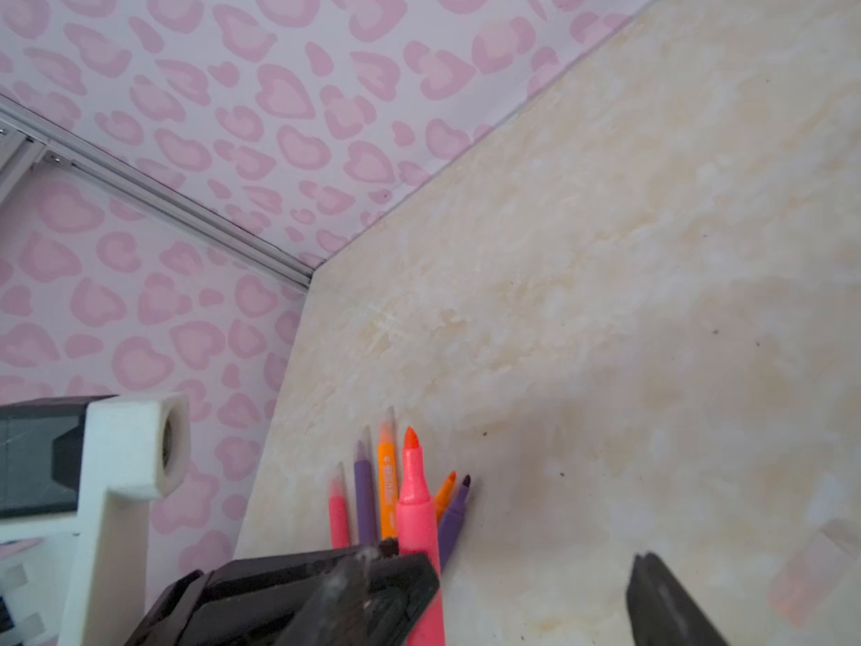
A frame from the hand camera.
If this photo were mirrored horizontally, on which side of the purple pen at (365, 492) would the gripper appear, right or left?
A) left
B) right
A
If this image were spun half a turn, would the gripper appear right of the purple pen at (365, 492)?
A) yes
B) no
B
